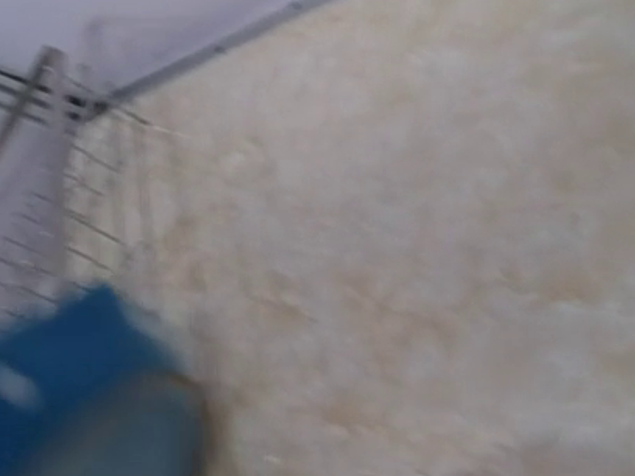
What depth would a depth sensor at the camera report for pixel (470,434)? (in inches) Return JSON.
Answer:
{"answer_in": 13.3}
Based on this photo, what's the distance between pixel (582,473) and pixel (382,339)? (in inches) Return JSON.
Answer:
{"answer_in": 5.3}
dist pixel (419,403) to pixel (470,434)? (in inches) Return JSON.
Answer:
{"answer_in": 1.4}
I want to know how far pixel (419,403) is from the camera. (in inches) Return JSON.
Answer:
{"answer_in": 14.5}
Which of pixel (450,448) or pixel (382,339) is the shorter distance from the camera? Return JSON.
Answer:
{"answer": "pixel (450,448)"}
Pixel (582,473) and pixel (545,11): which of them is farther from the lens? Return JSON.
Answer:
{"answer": "pixel (545,11)"}
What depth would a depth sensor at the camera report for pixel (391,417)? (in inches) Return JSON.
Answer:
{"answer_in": 15.0}
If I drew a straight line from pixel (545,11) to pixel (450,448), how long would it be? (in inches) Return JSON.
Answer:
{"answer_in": 8.5}
